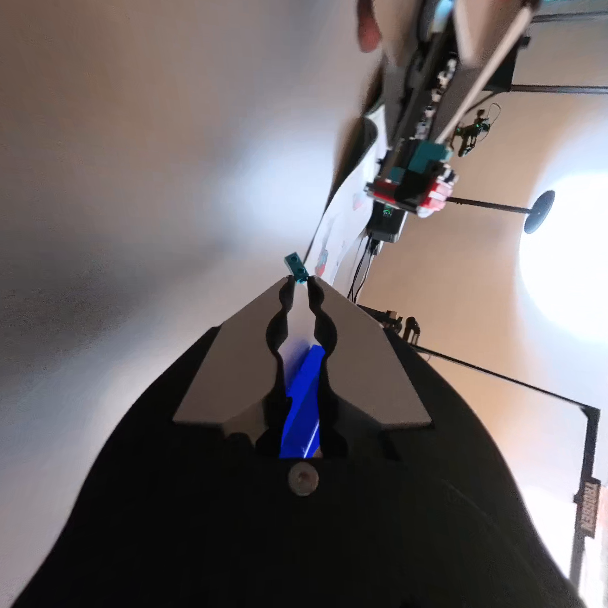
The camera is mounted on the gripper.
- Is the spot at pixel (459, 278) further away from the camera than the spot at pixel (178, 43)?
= yes
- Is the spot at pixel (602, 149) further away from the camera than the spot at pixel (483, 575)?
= yes
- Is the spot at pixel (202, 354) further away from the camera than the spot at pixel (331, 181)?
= no
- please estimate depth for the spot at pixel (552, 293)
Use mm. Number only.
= 2433
